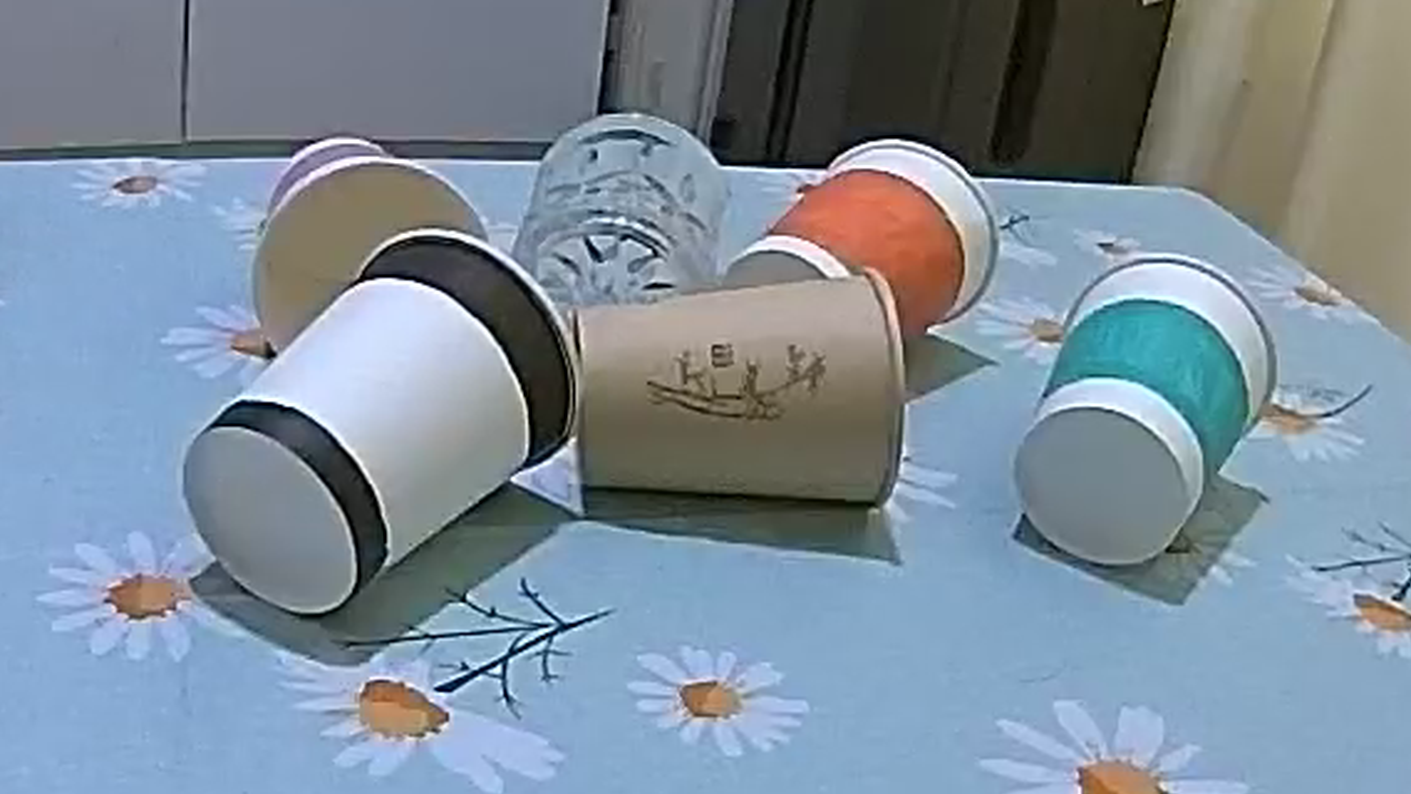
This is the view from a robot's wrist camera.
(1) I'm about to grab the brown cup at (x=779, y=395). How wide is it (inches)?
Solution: 2.3
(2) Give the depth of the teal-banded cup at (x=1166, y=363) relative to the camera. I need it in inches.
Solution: 17.1
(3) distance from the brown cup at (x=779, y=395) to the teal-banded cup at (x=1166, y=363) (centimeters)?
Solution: 12.1
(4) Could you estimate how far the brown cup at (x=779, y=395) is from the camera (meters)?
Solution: 0.415
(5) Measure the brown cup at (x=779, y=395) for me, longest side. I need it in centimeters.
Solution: 8.8
